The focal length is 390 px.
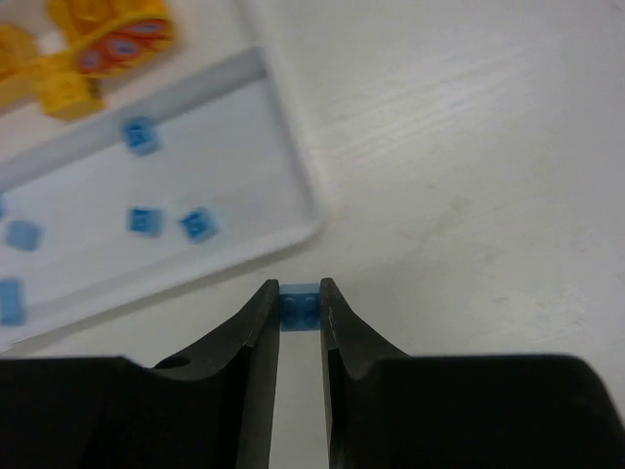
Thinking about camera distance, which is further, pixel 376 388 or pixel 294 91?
pixel 294 91

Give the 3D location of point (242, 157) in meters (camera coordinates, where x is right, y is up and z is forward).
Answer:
(-0.043, 0.047, 0.231)

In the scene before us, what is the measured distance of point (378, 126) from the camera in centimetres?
22.0

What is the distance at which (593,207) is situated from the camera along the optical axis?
0.679ft

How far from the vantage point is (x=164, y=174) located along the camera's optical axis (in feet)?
0.781

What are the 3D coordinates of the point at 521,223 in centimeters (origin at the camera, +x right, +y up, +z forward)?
(11.5, 0.8, 21.3)

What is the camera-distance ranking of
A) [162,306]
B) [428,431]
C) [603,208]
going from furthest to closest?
1. [162,306]
2. [603,208]
3. [428,431]

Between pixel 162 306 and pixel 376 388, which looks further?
pixel 162 306

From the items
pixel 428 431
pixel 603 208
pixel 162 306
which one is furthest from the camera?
pixel 162 306

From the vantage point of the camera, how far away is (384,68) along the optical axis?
217 millimetres

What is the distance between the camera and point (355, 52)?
0.218m

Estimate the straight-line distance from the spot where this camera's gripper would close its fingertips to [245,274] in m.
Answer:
0.097

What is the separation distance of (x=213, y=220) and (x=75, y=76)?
113 millimetres

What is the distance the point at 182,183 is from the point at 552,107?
21.5 centimetres

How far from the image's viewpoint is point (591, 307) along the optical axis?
211mm

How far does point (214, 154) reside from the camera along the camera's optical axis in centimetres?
23.3

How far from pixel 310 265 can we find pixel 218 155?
8.6 centimetres

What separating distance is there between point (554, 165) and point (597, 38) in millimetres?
68

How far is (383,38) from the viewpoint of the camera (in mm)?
216

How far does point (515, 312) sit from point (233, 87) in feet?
0.679

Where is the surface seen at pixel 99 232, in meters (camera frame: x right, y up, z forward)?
(-0.139, 0.003, 0.248)

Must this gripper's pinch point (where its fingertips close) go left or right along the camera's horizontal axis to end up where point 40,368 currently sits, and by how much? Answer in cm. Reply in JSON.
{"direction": "left", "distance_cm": 1.9}

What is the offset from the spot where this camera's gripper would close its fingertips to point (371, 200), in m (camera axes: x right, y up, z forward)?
(0.038, 0.040, 0.075)

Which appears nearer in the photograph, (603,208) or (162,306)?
(603,208)

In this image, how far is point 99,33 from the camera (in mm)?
192

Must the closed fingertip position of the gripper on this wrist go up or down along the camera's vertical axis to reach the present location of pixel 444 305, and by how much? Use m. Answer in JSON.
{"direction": "down", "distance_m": 0.020}

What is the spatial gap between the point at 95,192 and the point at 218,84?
107 millimetres
